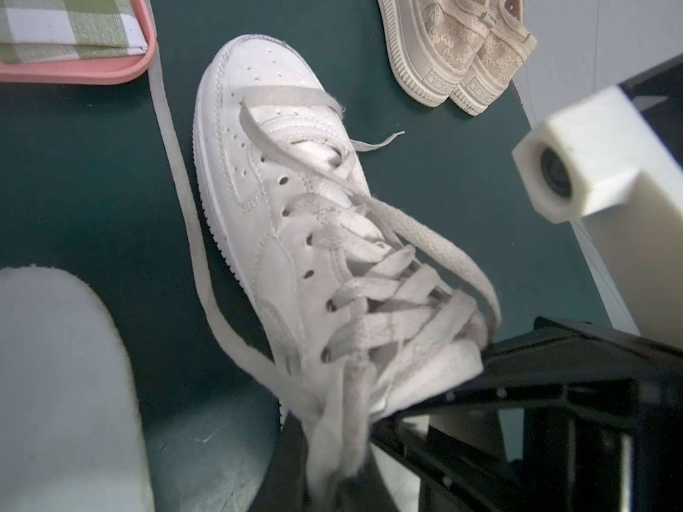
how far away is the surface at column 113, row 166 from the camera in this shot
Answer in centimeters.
14.5 centimeters
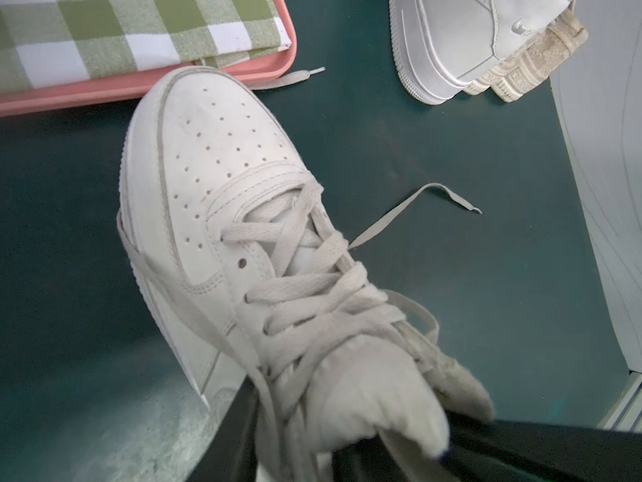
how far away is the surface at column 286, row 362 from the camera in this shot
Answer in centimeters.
7.9 centimeters
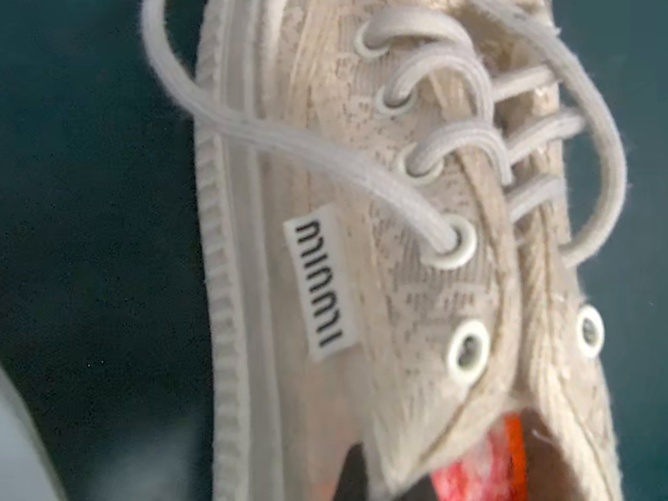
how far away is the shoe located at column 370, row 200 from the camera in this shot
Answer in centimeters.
9.8 centimeters
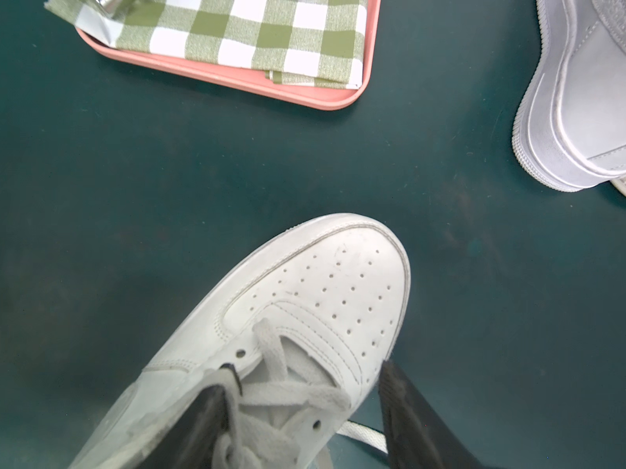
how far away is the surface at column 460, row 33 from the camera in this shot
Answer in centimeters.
24.9 centimeters
